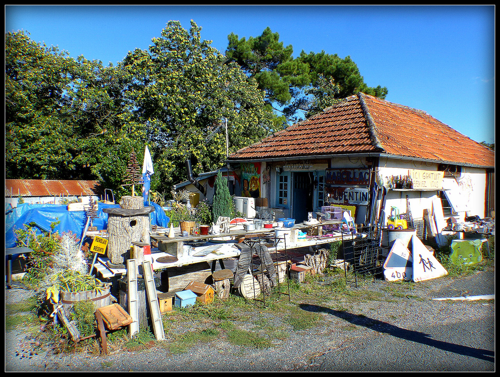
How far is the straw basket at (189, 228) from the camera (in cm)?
706.2
